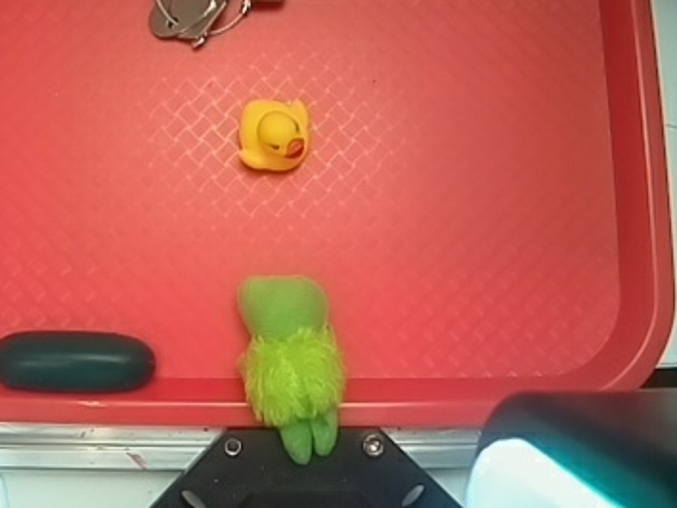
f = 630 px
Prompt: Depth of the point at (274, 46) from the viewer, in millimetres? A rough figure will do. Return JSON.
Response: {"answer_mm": 291}

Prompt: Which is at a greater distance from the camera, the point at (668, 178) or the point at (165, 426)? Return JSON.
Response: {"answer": "point at (668, 178)"}

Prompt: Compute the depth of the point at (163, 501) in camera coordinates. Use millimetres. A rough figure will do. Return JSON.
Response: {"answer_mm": 260}

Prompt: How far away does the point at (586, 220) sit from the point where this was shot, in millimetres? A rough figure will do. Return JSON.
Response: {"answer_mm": 310}

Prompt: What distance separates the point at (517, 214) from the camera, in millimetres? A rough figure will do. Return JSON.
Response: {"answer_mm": 305}

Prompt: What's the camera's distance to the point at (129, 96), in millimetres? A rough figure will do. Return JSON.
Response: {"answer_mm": 279}

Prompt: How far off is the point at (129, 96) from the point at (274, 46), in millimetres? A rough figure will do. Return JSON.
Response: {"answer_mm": 72}

